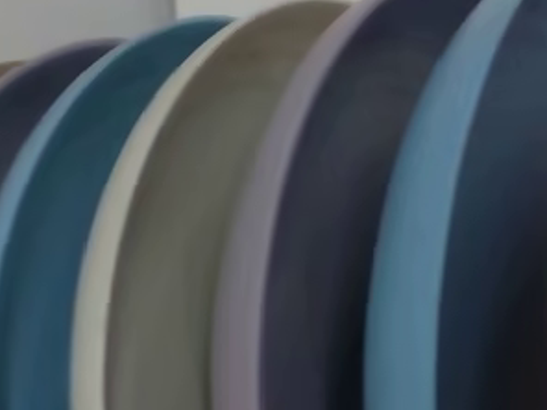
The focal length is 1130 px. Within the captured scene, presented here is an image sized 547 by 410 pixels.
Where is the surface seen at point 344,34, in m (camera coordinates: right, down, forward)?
(0.016, -0.037, 0.251)

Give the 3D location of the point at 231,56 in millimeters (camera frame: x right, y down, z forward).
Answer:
(-10, -36, 280)

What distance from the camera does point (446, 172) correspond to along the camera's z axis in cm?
20.2

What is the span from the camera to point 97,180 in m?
0.29

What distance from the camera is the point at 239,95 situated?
283 millimetres

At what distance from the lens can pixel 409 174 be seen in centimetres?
21.0

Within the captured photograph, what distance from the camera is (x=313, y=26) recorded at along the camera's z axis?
0.30 meters

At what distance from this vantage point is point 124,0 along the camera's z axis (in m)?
0.51

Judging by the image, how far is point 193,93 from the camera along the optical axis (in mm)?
270

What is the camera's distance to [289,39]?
0.29 metres

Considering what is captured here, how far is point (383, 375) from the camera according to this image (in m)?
0.20
